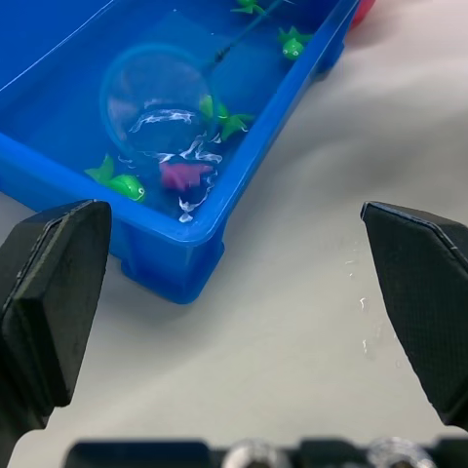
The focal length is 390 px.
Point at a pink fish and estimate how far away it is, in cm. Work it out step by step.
Location: (180, 175)
Endpoints: (185, 190), (186, 164)
Span in pixels = sqrt((186 - 185)^2 + (190 - 164)^2) = 26 px
True span ≈ 1.5 cm
Distance from the camera = focal length * true span / span in pixels = 390 * 1.5 / 26 = 22.5 cm
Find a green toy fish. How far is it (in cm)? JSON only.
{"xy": [124, 184], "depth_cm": 21.4}
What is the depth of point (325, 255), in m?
0.229
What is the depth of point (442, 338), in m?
0.068
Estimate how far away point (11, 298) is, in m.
0.056
